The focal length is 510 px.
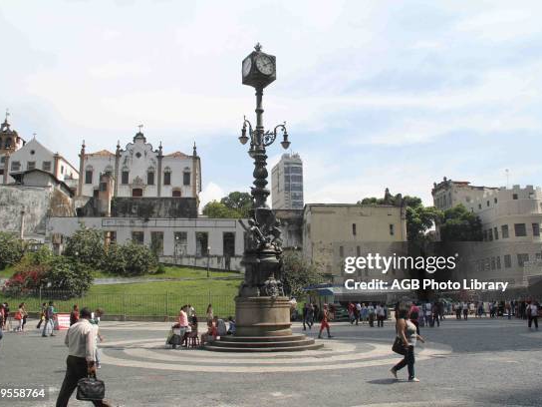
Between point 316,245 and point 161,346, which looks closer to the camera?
point 161,346

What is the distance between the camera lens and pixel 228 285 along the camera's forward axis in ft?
142

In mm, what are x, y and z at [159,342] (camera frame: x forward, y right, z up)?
(18917, -4106, -5141)

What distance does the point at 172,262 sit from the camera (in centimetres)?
5763

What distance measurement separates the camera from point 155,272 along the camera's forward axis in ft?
163

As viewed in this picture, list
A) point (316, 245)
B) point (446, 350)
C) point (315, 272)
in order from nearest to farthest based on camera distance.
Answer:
point (446, 350)
point (315, 272)
point (316, 245)

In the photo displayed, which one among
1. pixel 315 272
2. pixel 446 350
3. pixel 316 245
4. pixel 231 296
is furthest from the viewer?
pixel 316 245

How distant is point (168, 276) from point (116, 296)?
13256mm

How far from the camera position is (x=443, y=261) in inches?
1815

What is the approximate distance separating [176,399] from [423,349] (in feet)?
33.2

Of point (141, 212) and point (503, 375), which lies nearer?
point (503, 375)

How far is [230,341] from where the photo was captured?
1578cm

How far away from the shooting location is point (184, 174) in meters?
79.1

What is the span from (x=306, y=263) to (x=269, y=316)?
27.8 meters

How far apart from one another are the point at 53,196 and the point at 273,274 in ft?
181

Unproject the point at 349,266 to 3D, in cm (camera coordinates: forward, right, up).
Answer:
(5561, 855, -692)

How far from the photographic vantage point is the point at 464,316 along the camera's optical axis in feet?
118

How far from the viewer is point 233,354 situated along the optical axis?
48.1 feet

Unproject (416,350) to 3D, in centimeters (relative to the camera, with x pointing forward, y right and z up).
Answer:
(1584, 455, -458)

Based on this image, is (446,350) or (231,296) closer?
(446,350)

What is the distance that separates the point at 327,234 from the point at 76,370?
51.8 meters

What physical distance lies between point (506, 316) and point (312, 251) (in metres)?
22.9

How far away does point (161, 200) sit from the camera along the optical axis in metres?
67.7
